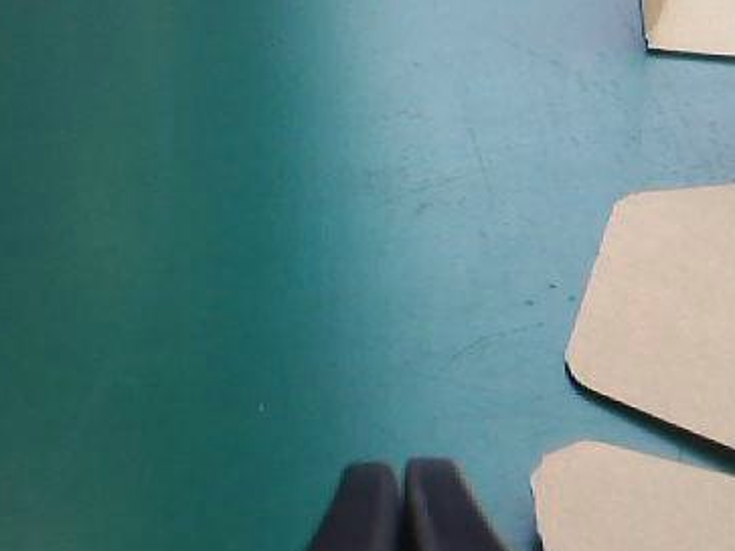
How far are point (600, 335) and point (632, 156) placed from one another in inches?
4.66

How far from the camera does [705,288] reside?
0.383m

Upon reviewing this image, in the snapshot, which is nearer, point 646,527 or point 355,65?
point 646,527

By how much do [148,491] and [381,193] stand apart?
0.177 m

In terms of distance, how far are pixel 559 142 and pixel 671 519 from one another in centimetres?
21.2

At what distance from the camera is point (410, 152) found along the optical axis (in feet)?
1.551

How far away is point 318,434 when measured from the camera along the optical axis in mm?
348

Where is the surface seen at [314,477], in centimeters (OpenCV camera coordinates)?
(-1.7, 6.7, 33.5)

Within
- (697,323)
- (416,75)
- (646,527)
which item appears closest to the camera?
(646,527)

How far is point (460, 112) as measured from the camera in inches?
19.53

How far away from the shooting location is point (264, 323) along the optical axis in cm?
39.3

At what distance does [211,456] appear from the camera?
346 mm

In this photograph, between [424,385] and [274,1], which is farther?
[274,1]

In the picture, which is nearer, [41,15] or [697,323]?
[697,323]

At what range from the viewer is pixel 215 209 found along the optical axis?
1.488ft

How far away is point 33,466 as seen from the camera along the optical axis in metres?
0.350

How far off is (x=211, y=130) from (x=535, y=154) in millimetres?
162

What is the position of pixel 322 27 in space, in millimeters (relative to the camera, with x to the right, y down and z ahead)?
(-25, -142, 574)

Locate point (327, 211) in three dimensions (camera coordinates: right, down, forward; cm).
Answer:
(-1.8, -2.8, 44.5)

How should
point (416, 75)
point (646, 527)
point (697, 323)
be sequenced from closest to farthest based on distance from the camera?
point (646, 527)
point (697, 323)
point (416, 75)

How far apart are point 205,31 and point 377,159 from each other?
0.172 metres

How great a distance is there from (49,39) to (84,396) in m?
0.294

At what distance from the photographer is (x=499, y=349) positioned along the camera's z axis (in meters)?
0.371
